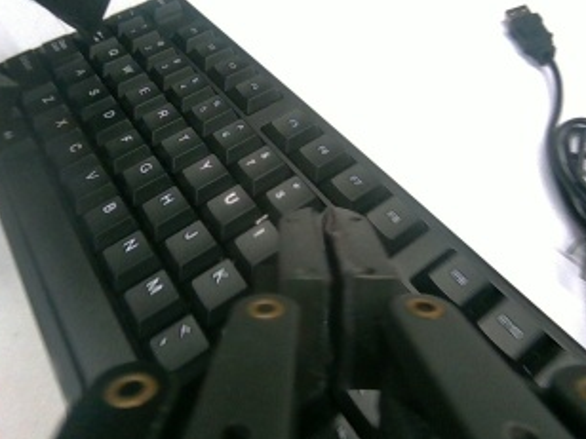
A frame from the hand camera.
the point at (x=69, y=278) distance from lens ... 134 mm
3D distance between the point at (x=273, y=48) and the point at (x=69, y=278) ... 162 mm
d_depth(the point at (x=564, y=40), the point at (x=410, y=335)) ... 168 mm
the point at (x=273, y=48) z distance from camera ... 230 mm
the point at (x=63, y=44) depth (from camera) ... 206 mm
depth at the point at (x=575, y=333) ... 140 mm
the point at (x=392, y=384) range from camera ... 69 mm
